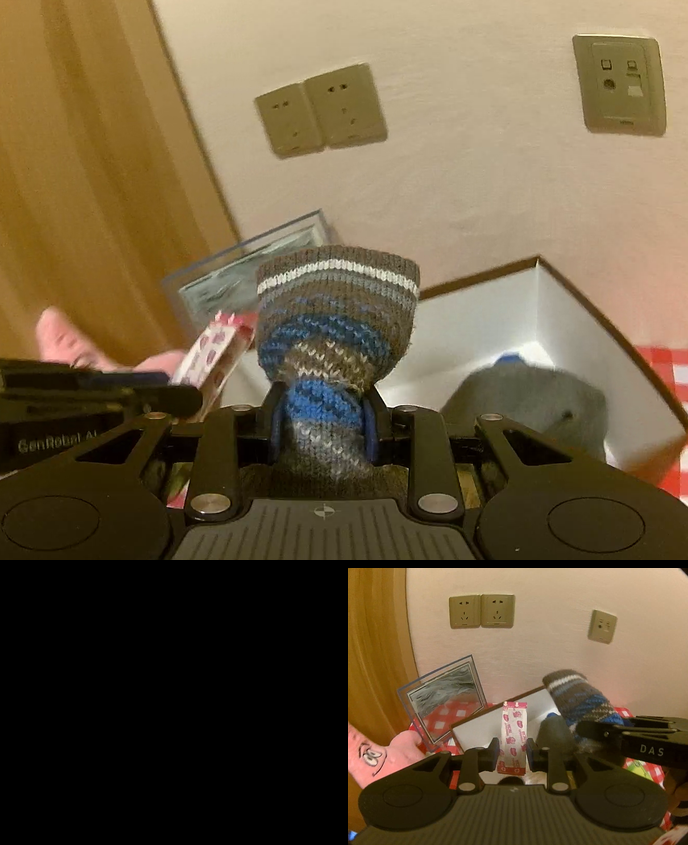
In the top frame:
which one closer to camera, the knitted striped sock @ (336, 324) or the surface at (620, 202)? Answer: The knitted striped sock @ (336, 324).
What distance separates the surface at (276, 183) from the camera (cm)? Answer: 50.3 cm.
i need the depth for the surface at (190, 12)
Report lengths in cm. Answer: 40.1 cm.
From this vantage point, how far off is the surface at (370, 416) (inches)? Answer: 4.0 in.
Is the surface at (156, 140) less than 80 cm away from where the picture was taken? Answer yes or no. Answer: Yes.
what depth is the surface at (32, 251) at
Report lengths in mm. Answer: 365 mm.
